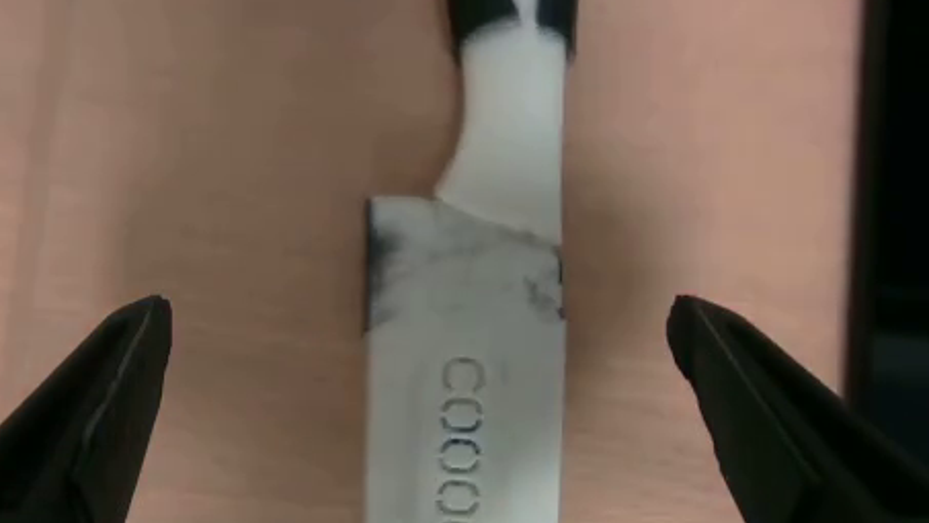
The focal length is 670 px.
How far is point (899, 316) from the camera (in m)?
0.18
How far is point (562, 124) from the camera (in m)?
0.18
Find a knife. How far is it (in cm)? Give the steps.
Location: (466, 277)
Opposite edges: (368, 318), (565, 325)
Apparent span = √((565 - 368)² + (325 - 318)²) = 197 px
Real span ≈ 4.9 cm
Depth = focal length × real span / apparent span = 670 × 4.9 / 197 = 16.7 cm
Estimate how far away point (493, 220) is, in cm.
16.7
